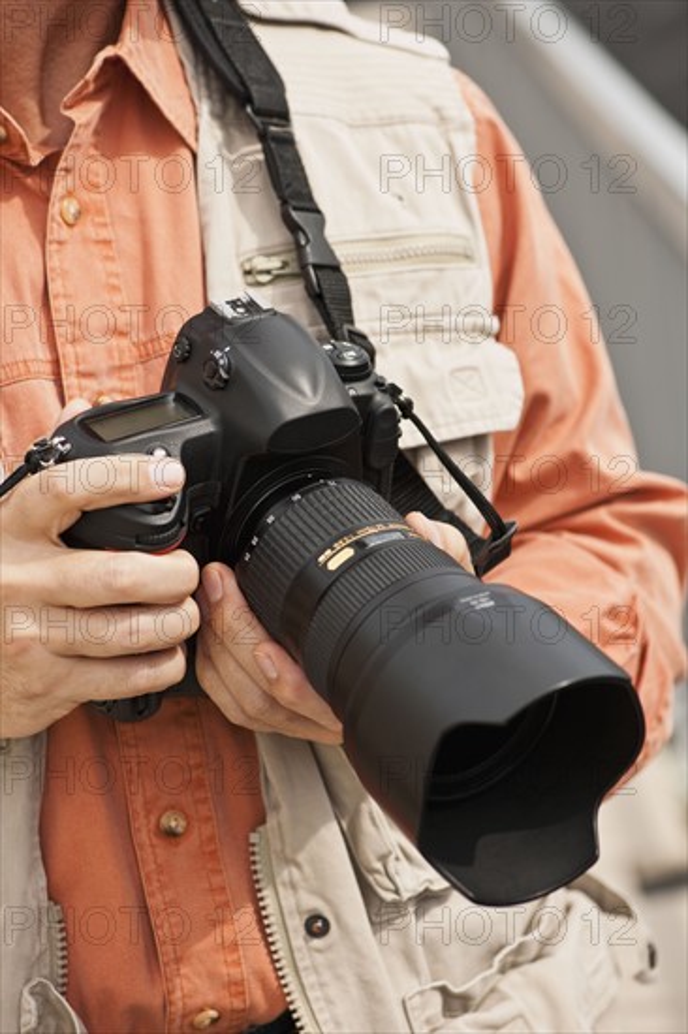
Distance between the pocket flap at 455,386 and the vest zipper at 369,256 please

8.1 cm

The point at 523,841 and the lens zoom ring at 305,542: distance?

15.8 cm

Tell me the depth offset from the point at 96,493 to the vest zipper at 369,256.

20.3 cm

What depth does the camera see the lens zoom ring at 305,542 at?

86.6 cm

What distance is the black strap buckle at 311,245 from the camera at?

98.7 cm

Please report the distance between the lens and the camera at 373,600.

83.3 cm

